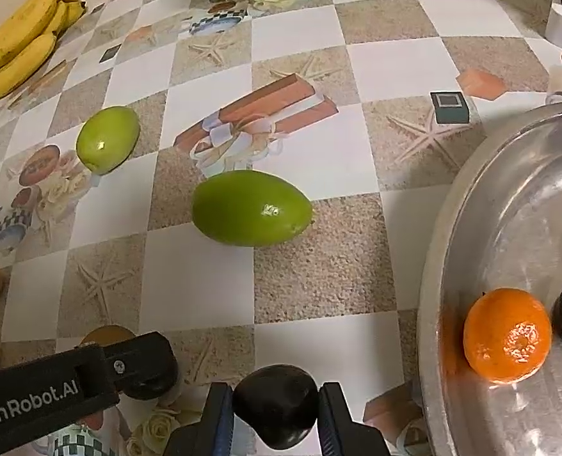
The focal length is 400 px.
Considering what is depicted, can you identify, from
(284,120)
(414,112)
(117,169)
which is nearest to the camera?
(414,112)

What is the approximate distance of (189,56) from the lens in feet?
0.956

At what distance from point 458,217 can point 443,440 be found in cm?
8.4

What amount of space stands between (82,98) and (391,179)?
285mm

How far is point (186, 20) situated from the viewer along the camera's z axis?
1.068ft

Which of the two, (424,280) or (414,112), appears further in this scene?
(414,112)

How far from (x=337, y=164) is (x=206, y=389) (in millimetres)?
133

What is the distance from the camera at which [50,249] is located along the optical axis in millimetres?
245

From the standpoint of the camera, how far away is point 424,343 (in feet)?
0.414

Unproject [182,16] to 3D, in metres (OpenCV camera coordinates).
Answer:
(-0.091, -0.208, 0.332)

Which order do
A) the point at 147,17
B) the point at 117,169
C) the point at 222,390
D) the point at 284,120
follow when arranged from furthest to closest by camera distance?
the point at 147,17
the point at 117,169
the point at 284,120
the point at 222,390

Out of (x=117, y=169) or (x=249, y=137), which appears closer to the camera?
(x=249, y=137)

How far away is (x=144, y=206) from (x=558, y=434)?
25.4cm

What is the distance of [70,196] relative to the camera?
26.1 cm

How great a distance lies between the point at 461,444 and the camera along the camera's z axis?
11.1cm

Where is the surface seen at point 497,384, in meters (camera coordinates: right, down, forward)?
(0.092, 0.061, 0.136)

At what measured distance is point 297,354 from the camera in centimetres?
16.9

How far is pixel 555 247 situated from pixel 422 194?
7.3 centimetres

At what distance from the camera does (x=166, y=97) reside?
0.275m

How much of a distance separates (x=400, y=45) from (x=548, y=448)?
0.248 m

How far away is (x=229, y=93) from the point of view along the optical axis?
0.256 meters

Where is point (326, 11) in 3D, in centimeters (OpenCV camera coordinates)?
(3.6, -17.3, 27.6)

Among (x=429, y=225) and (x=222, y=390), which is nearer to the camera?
(x=222, y=390)
